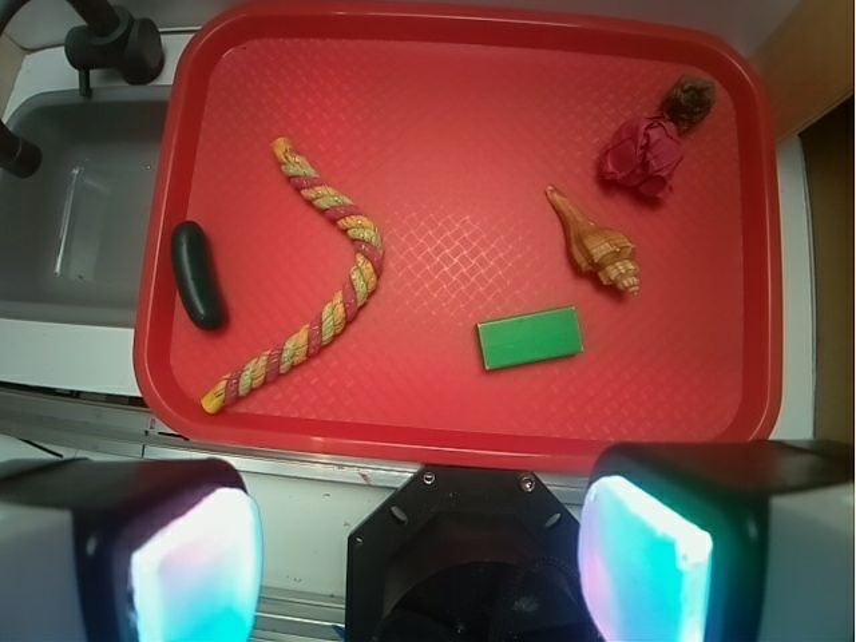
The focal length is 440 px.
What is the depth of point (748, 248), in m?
0.280
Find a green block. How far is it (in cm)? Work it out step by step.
Location: (528, 337)
Endpoints: (481, 347), (579, 329)
Span in pixels = sqrt((579 - 481)^2 + (347 - 329)^2) = 100 px
Real span: about 6.2 cm
Distance from the camera = focal length * real span / span in pixels = 440 * 6.2 / 100 = 27.3 cm
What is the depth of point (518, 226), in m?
0.286
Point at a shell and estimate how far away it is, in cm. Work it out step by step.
Location: (598, 246)
Endpoints: (575, 266), (600, 228)
Span in pixels = sqrt((600 - 575)^2 + (266 - 228)^2) = 45 px
Real span: about 2.7 cm
Distance from the camera = focal length * real span / span in pixels = 440 * 2.7 / 45 = 26.4 cm
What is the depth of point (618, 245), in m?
0.256
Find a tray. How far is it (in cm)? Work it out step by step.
Location: (440, 119)
Endpoints: (152, 212), (778, 260)
Span in pixels = sqrt((778 - 152)^2 + (260 - 212)^2) = 628 px
Real span: about 40.8 cm
Distance from the camera = focal length * real span / span in pixels = 440 * 40.8 / 628 = 28.6 cm
